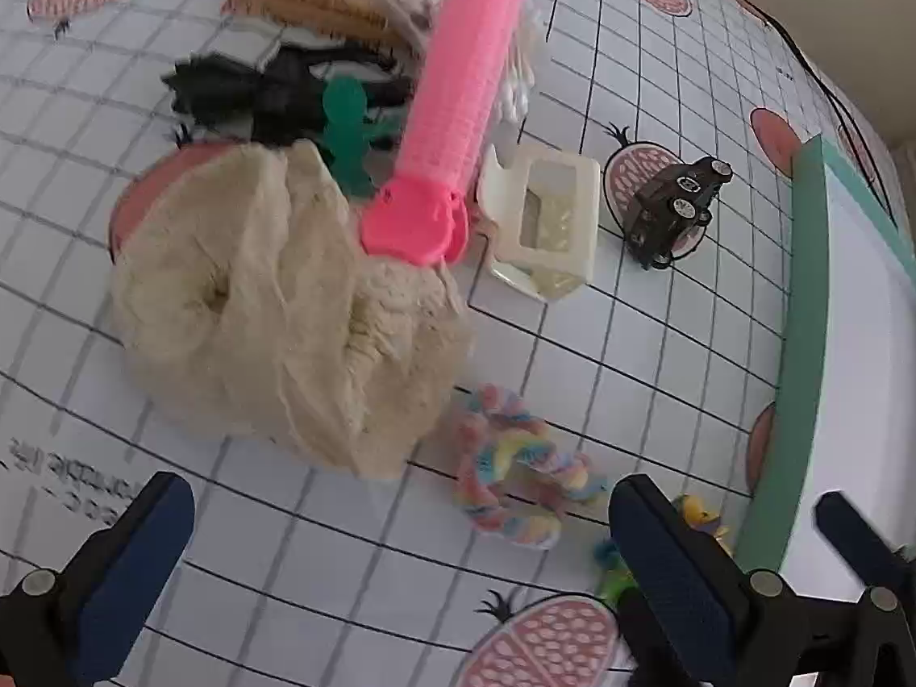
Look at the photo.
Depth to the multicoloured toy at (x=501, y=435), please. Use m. Roughly 0.14 m.
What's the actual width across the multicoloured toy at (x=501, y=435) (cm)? Roughly 3 cm.
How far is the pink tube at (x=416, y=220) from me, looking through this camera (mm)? Roughly 141 mm.
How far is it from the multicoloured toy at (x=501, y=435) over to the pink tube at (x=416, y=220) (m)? Roughly 0.07 m.
